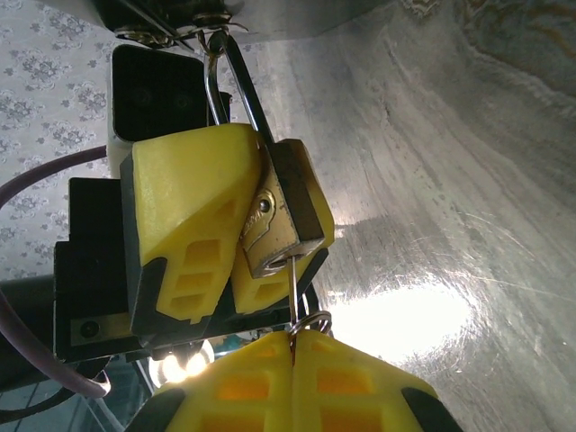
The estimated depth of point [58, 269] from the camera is 0.12 metres.
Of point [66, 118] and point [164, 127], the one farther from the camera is point [66, 118].
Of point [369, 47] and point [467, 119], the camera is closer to point [467, 119].
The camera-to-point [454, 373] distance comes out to 0.11 metres.
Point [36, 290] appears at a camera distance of 0.18 metres.
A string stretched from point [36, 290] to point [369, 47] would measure 0.20 metres.
